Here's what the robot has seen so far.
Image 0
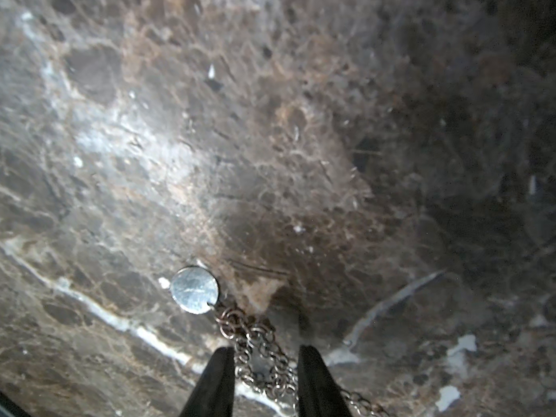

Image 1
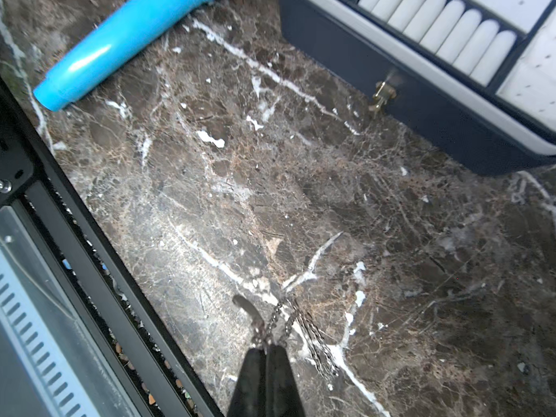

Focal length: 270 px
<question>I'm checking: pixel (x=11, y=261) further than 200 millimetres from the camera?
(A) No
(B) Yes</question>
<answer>(B)</answer>
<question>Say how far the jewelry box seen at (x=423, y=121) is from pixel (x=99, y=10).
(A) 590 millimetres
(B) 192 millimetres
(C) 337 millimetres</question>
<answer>(C)</answer>
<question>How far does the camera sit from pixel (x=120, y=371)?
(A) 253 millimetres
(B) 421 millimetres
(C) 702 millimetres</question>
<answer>(A)</answer>
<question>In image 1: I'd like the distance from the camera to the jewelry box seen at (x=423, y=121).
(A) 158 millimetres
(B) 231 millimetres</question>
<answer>(B)</answer>
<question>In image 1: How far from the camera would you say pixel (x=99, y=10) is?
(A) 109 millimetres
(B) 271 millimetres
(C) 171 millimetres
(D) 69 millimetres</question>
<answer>(B)</answer>
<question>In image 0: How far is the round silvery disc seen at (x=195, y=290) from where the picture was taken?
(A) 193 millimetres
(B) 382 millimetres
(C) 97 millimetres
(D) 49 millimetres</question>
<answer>(C)</answer>
